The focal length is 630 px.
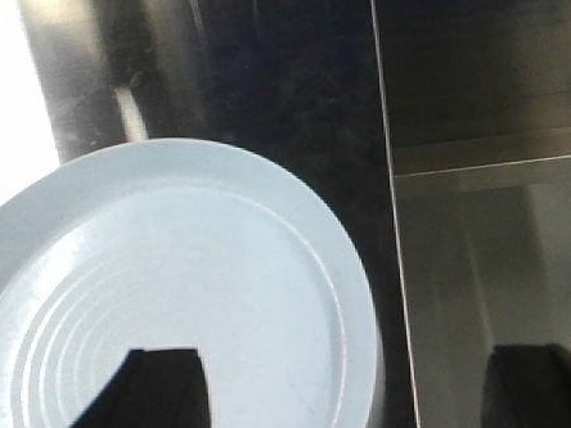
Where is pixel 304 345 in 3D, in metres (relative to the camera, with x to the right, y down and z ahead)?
(0.007, 0.052, 0.251)

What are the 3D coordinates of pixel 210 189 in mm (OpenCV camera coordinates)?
(-32, -10, 277)

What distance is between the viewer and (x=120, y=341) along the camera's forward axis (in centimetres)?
26.2

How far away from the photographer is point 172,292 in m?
0.267

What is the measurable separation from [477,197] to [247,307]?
965 mm

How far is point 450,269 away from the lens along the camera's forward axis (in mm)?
1096

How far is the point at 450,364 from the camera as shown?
1019mm

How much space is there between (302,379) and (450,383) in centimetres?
82.9

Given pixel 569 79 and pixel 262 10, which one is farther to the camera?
pixel 569 79

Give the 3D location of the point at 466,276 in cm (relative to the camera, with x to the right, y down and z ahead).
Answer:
(31.1, 10.9, 108.3)

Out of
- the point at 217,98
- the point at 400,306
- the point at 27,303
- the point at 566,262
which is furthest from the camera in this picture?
the point at 566,262

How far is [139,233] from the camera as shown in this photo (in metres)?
0.277

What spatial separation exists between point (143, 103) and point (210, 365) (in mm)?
137

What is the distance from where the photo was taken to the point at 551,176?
0.716 metres

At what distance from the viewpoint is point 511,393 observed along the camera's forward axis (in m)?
0.096

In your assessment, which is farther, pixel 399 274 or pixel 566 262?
pixel 566 262

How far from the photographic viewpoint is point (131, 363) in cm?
10.8

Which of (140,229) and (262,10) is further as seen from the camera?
(262,10)

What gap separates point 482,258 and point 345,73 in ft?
2.826

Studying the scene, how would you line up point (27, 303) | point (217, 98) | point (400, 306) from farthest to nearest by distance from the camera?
point (217, 98) → point (27, 303) → point (400, 306)

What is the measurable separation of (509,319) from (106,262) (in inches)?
35.00

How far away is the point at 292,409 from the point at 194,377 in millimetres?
146

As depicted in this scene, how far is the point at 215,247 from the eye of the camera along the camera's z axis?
10.62 inches
